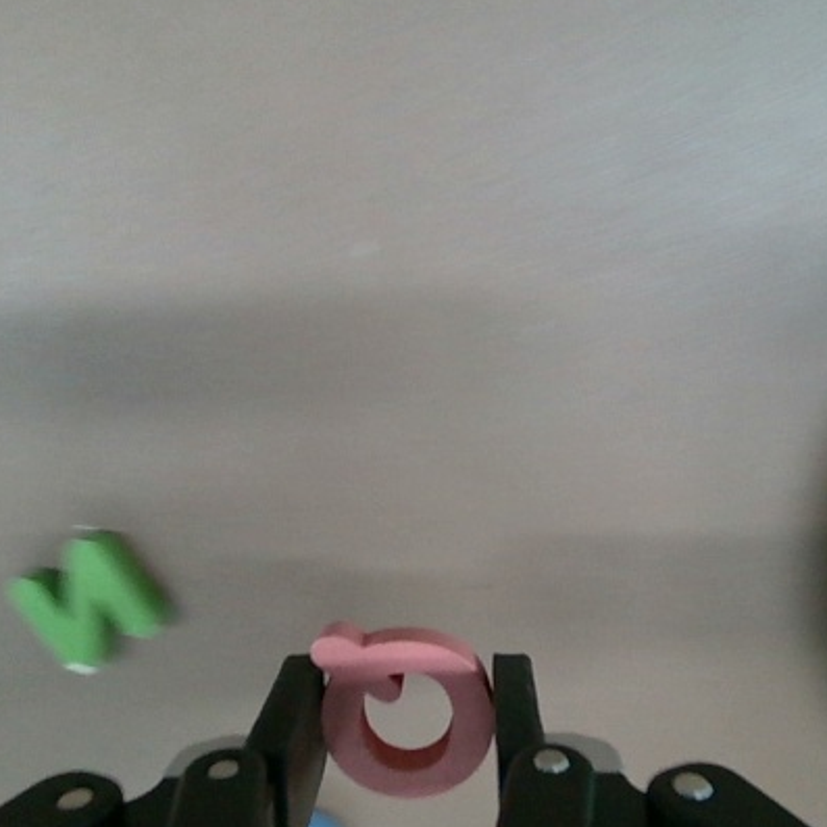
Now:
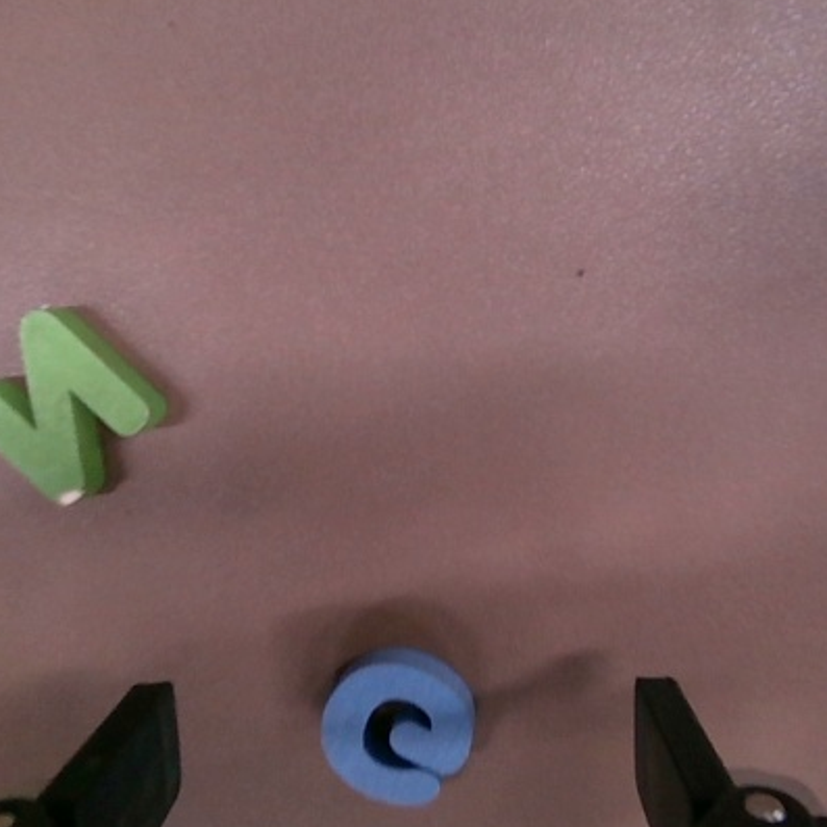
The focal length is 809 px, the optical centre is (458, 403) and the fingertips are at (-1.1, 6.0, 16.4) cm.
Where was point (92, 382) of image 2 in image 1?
[112, 596]
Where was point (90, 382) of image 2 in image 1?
[111, 595]
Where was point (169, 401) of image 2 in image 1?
[164, 613]
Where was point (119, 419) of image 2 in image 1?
[125, 624]
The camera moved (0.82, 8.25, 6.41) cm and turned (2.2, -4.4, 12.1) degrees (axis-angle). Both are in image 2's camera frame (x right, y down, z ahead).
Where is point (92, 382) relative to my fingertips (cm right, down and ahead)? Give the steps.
Match in image 1: (112, 596)
Lens distortion: small
Corrected for the turn = (112, 596) rotated by (-2.2, 4.4, -12.1) degrees = (229, 684)
Shift in y = 684 - 382 = 302 px
Pixels from centre = 684 - 403 = 281 px
Depth = (focal length × move down - pixels from centre × move ahead) / shift = (809 × 8.25 - 281 × 6.41) / 302 = (6674.25 - 1801.21) / 302 = 4873.04 / 302 = 16.1 cm
Right of the camera = (x - centre x) × depth / focal length = (92 - 458) × 16.1 / 809 = -7.3 cm
Down from the camera = (y - centre y) × depth / focal length = (382 - 403) × 16.1 / 809 = -0.4 cm
Offset = (right, down, depth) - fingertips = (-7.3, -0.4, 16.1) - (-1.1, 6.0, 16.4) = (-6.2, -6.4, -0.3) cm
Between the fingers? no
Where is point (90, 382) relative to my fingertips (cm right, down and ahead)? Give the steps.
Match in image 1: (111, 595)
Lens distortion: small
Corrected for the turn = (111, 595) rotated by (-2.2, 4.4, -12.1) degrees = (228, 683)
Shift in y = 683 - 382 = 301 px
Pixels from centre = 683 - 403 = 280 px
Depth = (focal length × move down - pixels from centre × move ahead) / shift = (809 × 8.25 - 280 × 6.41) / 301 = (6674.25 - 1794.8) / 301 = 4879.45 / 301 = 16.2 cm
Right of the camera = (x - centre x) × depth / focal length = (90 - 458) × 16.2 / 809 = -7.4 cm
Down from the camera = (y - centre y) × depth / focal length = (382 - 403) × 16.2 / 809 = -0.4 cm
Offset = (right, down, depth) - fingertips = (-7.4, -0.4, 16.2) - (-1.1, 6.0, 16.4) = (-6.3, -6.4, -0.2) cm
Between the fingers? no
